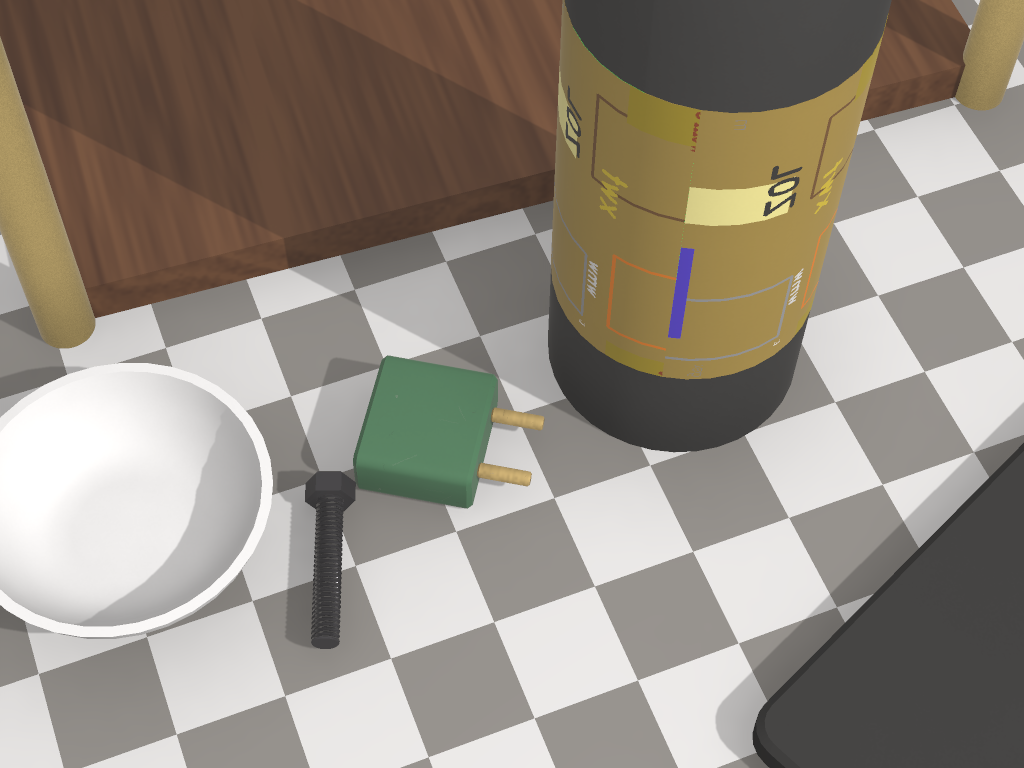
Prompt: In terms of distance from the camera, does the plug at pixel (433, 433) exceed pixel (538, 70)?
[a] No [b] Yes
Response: [a] No

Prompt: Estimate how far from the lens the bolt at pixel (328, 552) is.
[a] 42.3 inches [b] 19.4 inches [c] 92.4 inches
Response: [b] 19.4 inches

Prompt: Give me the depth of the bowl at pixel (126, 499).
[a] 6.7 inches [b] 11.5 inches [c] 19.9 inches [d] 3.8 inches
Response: [c] 19.9 inches

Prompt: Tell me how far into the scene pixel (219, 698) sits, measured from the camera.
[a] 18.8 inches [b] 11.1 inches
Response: [a] 18.8 inches

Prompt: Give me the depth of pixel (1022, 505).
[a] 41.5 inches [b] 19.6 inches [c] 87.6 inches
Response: [b] 19.6 inches

